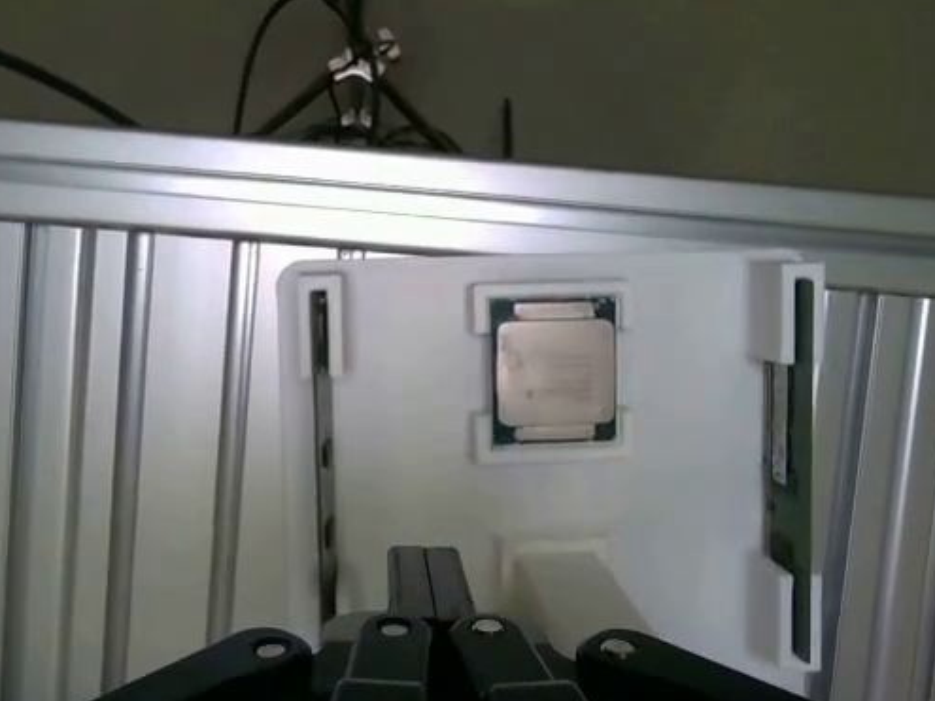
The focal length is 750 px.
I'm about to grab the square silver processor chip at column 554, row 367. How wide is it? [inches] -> 1.7in
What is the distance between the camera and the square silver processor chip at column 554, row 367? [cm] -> 26.2cm
